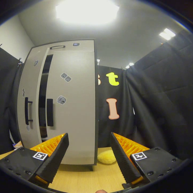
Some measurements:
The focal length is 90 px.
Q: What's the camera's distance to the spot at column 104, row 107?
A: 1.143 m
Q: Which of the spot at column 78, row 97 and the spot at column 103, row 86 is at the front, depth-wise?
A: The spot at column 78, row 97
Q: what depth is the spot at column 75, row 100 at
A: 0.366 m
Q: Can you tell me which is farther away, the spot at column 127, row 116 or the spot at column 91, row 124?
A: The spot at column 127, row 116
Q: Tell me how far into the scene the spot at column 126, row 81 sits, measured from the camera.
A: 1.387 m
